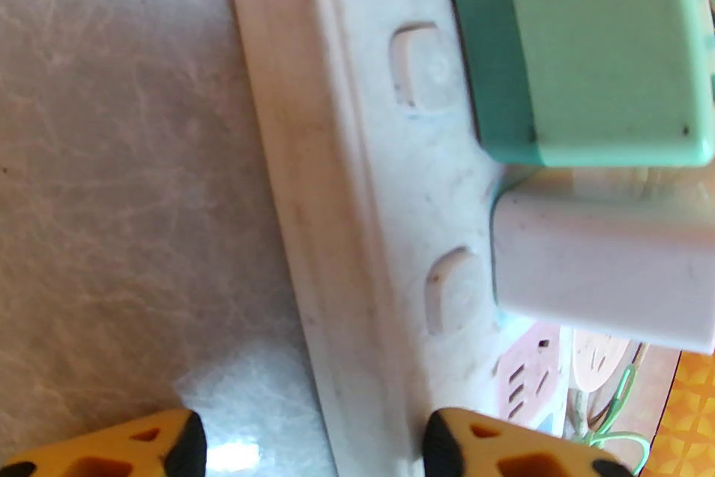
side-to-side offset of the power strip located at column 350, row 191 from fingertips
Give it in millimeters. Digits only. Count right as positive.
13
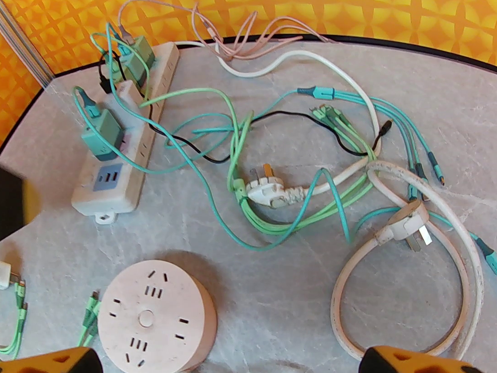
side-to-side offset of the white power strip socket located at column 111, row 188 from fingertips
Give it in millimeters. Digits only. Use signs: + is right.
-116
